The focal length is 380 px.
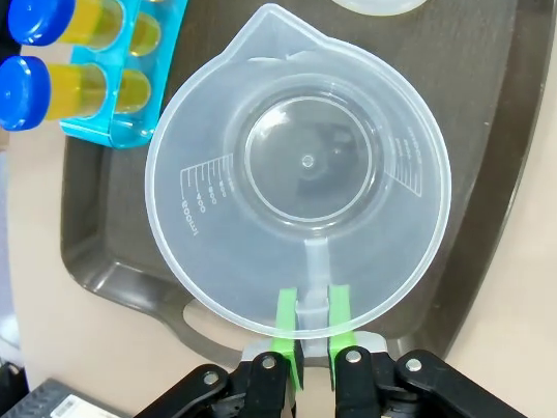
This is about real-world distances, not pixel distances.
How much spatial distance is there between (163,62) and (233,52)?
0.138 meters

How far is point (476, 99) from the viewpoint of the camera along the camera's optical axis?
20.7 centimetres

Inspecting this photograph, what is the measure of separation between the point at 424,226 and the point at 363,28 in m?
0.149

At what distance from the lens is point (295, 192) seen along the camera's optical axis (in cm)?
21.3

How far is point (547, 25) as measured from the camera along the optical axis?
166 mm

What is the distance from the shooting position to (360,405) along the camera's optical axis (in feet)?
0.261

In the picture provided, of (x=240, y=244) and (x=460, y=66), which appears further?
(x=460, y=66)

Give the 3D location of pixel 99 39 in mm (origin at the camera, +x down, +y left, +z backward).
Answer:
(-86, 91, -164)

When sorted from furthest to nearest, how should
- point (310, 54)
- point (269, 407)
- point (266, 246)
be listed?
1. point (266, 246)
2. point (310, 54)
3. point (269, 407)

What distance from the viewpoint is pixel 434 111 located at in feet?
0.702

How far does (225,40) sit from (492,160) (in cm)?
18.5

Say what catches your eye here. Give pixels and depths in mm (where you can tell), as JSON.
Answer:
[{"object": "clear graduated beaker", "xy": [300, 164]}, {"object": "dark tray", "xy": [497, 143], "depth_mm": 206}]

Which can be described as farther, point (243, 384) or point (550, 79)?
point (550, 79)

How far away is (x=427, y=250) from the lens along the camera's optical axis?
0.346ft

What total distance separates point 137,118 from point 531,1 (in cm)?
26.1

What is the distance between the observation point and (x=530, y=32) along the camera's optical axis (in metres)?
0.179

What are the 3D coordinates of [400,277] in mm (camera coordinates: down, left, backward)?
(21, -38, -113)

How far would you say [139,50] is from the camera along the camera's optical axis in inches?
7.51
